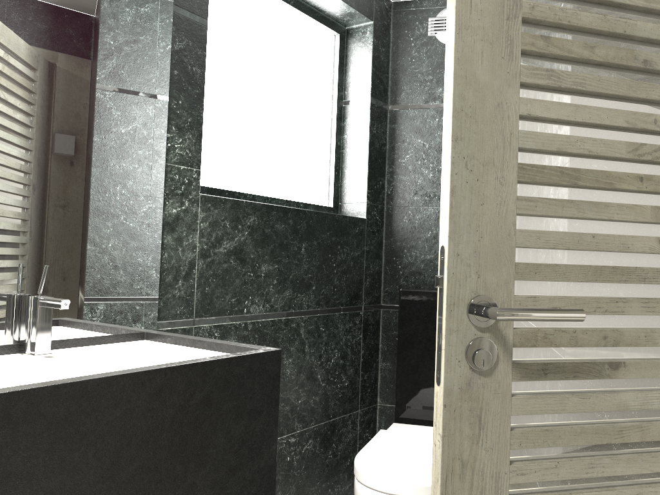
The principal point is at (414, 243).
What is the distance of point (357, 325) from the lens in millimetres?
2953

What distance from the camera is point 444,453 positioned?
106 centimetres

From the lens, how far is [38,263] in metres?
1.59

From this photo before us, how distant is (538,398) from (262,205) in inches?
63.3

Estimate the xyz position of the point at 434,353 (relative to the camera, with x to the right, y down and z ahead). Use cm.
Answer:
(10, 55, 282)

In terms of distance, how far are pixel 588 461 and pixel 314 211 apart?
182 cm

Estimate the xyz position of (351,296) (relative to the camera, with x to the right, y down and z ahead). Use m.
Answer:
(-0.33, 0.27, 2.91)

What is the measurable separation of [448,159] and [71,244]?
1237mm

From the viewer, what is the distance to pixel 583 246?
1.15m

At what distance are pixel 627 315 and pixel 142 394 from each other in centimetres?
107

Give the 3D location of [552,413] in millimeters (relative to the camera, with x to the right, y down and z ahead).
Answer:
(274, 338, 1118)

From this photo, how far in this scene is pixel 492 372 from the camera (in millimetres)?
1086

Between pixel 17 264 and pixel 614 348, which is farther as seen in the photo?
pixel 17 264

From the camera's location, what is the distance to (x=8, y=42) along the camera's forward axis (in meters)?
1.52

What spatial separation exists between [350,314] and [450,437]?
189 cm

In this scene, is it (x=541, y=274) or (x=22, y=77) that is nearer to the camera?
(x=541, y=274)

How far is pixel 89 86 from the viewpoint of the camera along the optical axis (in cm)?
170

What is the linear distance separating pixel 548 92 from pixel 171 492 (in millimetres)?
1233

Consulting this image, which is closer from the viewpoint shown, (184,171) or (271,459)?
(271,459)

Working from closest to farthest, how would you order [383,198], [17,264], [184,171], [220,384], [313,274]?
[220,384], [17,264], [184,171], [313,274], [383,198]

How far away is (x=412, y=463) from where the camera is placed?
2177 millimetres

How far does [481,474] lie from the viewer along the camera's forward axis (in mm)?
1075

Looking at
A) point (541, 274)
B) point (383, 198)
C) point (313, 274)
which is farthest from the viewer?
point (383, 198)
